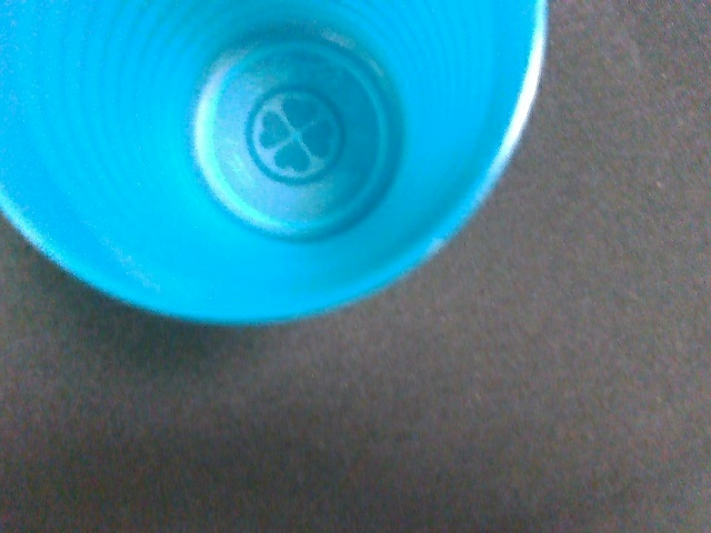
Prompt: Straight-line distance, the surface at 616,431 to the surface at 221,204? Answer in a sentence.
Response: The surface at 616,431 and the surface at 221,204 sit about 11.1 centimeters from each other.

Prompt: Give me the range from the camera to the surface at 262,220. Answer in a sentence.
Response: From the look of it, the surface at 262,220 is 16.4 centimeters from the camera.

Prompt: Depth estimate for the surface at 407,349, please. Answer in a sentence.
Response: Looking through the camera, the surface at 407,349 is about 16.8 centimeters away.

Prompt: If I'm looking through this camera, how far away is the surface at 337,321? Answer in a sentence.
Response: In camera coordinates, the surface at 337,321 has a depth of 16.8 centimeters.

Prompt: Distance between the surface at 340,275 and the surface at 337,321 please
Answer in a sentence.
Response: Measured point to point, the surface at 340,275 and the surface at 337,321 are 7.5 centimeters apart.

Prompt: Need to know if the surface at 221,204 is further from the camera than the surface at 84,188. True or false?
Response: True

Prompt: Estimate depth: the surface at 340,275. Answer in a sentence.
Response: The depth of the surface at 340,275 is 9.3 centimeters.

